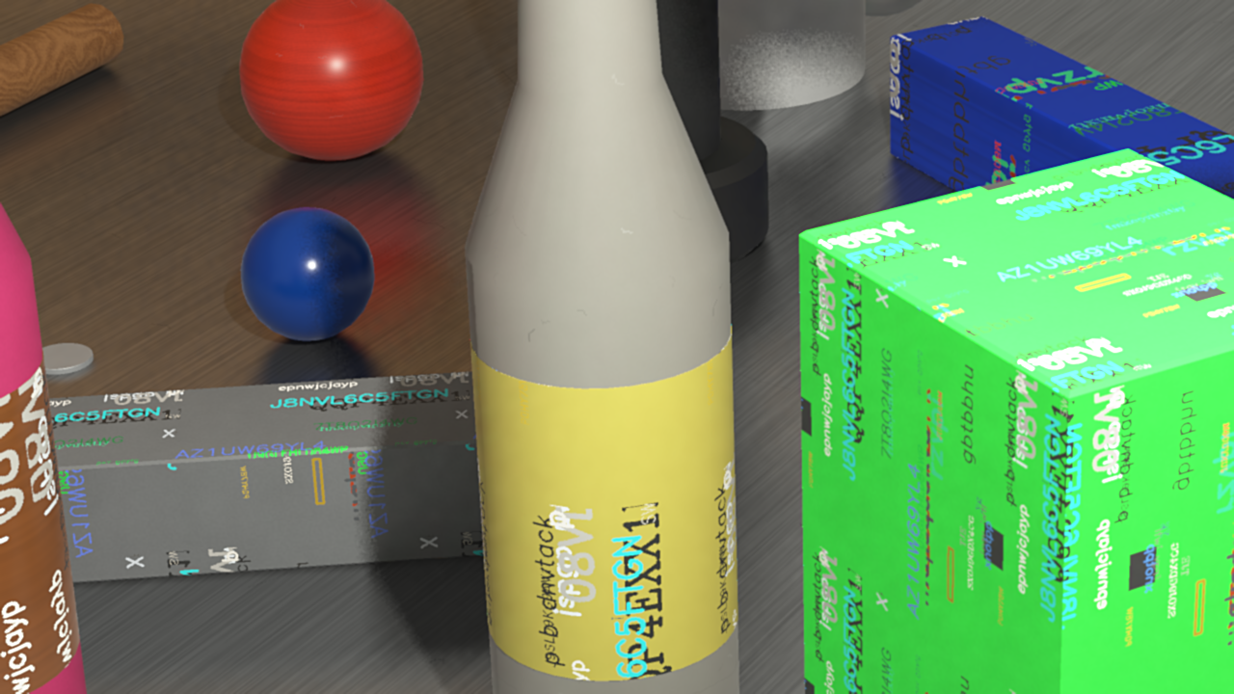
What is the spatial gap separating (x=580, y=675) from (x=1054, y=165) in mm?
372

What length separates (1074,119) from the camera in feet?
3.276

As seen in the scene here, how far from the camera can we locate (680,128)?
0.667m

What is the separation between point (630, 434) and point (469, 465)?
6.29 inches

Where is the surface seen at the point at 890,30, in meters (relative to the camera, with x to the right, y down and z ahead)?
(0.112, -0.129, 1.228)

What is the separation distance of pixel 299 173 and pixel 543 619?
443 millimetres

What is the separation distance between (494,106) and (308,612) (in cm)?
39.1

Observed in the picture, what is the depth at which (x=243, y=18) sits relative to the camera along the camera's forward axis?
127.3cm

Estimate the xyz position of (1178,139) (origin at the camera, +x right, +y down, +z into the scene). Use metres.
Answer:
(0.183, -0.068, 0.978)

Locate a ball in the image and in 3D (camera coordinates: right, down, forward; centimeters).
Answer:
[308, 274], at (-9.7, -2.3, 94.6)

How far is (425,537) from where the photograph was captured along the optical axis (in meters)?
0.832

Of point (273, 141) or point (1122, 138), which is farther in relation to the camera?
point (273, 141)

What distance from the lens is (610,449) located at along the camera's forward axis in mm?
671

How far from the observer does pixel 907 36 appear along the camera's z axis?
1.080 meters

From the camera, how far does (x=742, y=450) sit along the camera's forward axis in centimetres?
88.9

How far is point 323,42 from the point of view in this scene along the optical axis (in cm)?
108.0

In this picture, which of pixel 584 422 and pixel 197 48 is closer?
pixel 584 422

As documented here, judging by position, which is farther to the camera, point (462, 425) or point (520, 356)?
point (462, 425)
